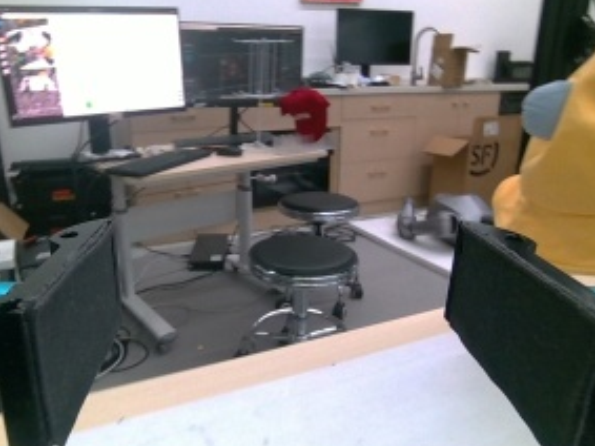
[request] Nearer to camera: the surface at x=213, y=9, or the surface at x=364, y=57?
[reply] The surface at x=213, y=9
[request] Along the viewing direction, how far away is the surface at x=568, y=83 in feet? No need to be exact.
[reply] 1 foot
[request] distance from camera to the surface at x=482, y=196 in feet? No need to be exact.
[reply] 10 feet
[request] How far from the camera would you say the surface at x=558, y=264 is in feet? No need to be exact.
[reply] 1 foot
